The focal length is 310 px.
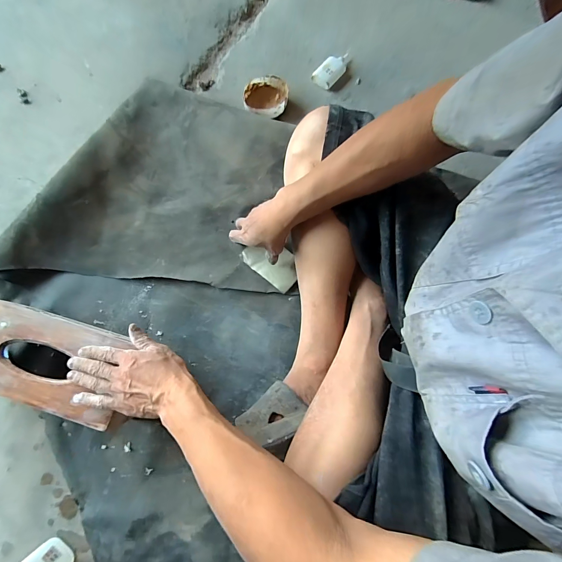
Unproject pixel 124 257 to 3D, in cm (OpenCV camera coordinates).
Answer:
(-29.5, -4.5, 56.2)

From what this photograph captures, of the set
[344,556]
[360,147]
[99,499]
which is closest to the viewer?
[344,556]

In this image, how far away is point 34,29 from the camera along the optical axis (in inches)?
27.71

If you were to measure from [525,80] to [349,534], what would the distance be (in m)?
0.38

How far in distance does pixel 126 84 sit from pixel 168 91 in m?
0.14

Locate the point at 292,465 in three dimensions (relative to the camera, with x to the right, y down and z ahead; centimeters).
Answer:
(1.3, 21.6, 36.9)

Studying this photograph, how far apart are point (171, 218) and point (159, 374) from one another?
314 millimetres

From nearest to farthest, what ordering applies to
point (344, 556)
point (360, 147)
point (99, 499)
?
point (344, 556)
point (360, 147)
point (99, 499)

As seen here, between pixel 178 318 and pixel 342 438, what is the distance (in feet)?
1.10

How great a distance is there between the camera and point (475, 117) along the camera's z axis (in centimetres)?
29.1

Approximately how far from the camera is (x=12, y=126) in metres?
0.64

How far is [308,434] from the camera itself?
15.21 inches

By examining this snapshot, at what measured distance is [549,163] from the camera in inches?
8.42

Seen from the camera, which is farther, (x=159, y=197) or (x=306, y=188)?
(x=159, y=197)

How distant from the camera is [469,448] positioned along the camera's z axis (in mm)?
220

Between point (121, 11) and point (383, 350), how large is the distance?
101.6 centimetres

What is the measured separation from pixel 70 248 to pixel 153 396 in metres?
0.36

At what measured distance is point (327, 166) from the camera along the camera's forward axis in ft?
1.32

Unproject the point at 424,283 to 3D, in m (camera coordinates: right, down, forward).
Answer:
(0.153, 0.002, 0.336)

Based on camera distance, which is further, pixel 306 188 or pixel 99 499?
pixel 99 499

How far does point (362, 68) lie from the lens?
712 millimetres

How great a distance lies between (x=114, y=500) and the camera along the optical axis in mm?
468

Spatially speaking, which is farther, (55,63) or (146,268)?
(55,63)
